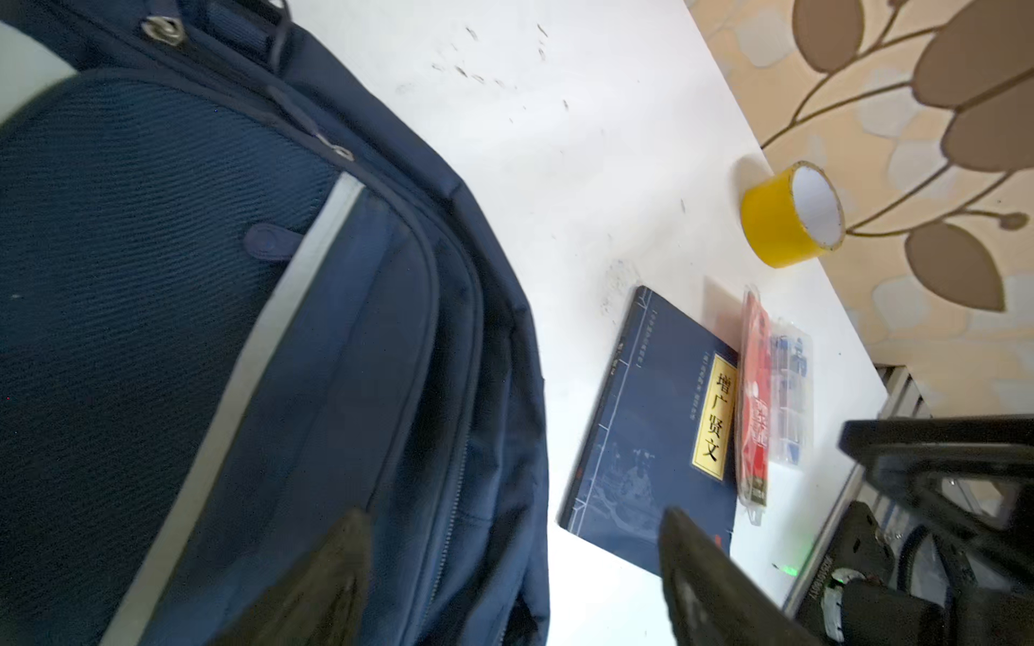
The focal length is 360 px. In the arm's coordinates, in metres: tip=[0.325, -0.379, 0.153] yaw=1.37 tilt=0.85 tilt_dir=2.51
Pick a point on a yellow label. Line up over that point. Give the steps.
Yellow label: at (719, 402)
Going straight down, the gripper lands at: (448, 490)
Gap right in the picture ~ 0.249 m
Gap up in the picture ~ 0.046 m
Picture right, in the arm's axes = (cos(yaw), sin(yaw)) = (cos(1.37), sin(1.37)) = (0.199, 0.980)
Picture up, in the arm's axes = (-sin(yaw), cos(yaw)) = (-0.980, 0.199)
Move = gap right * picture right + gap up * picture up = 0.249 * (0.199, 0.980) + 0.046 * (-0.980, 0.199) = (0.004, 0.253) m
Goal = tip + move = (0.325, -0.379) + (0.004, 0.253) = (0.329, -0.126) m
Length of the move = sqrt(0.004**2 + 0.253**2) = 0.253 m
Already lined up (within 0.02 m)? 0.253 >= 0.02, so no
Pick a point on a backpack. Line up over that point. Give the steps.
Backpack: at (274, 418)
Going straight down, the gripper lands at: (448, 490)
Gap right in the picture ~ -0.067 m
Gap up in the picture ~ 0.027 m
Picture right, in the arm's axes = (cos(yaw), sin(yaw)) = (cos(1.37), sin(1.37)) = (0.199, 0.980)
Picture up, in the arm's axes = (-sin(yaw), cos(yaw)) = (-0.980, 0.199)
Move = gap right * picture right + gap up * picture up = -0.067 * (0.199, 0.980) + 0.027 * (-0.980, 0.199) = (-0.040, -0.060) m
Goal = tip + move = (0.325, -0.379) + (-0.040, -0.060) = (0.285, -0.439) m
Length of the move = sqrt((-0.040)**2 + (-0.060)**2) = 0.072 m
Already lined up (within 0.02 m)? 0.072 >= 0.02, so no
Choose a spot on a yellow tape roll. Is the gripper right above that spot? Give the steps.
Yellow tape roll: at (791, 213)
Going straight down, the gripper lands at: (448, 490)
Gap right in the picture ~ 0.314 m
Gap up in the picture ~ 0.205 m
Picture right, in the arm's axes = (cos(yaw), sin(yaw)) = (cos(1.37), sin(1.37)) = (0.199, 0.980)
Picture up, in the arm's axes = (-sin(yaw), cos(yaw)) = (-0.980, 0.199)
Move = gap right * picture right + gap up * picture up = 0.314 * (0.199, 0.980) + 0.205 * (-0.980, 0.199) = (-0.138, 0.349) m
Goal = tip + move = (0.325, -0.379) + (-0.138, 0.349) = (0.187, -0.030) m
Length of the move = sqrt((-0.138)**2 + 0.349**2) = 0.375 m
Lined up (within 0.02 m)? 0.375 >= 0.02, so no
